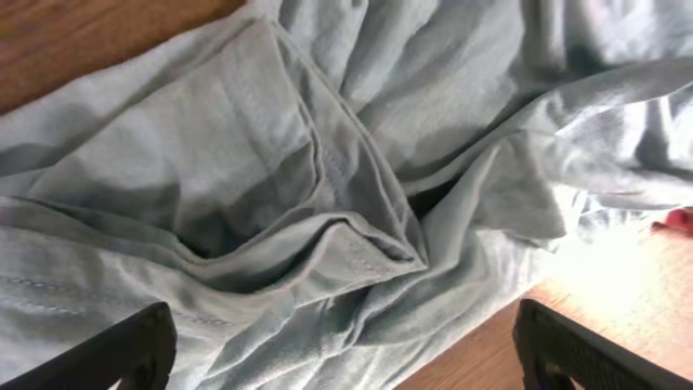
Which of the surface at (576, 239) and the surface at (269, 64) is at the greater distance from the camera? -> the surface at (576, 239)
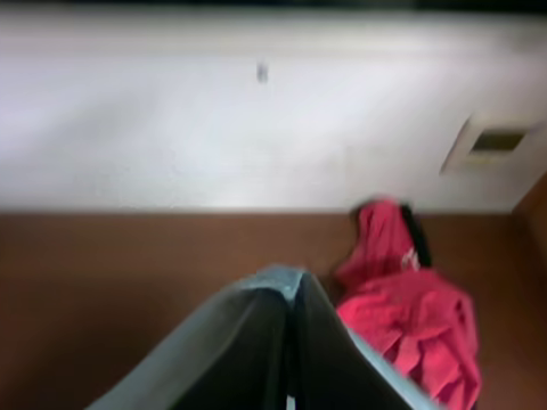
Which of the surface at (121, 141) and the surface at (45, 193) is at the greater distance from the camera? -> the surface at (45, 193)
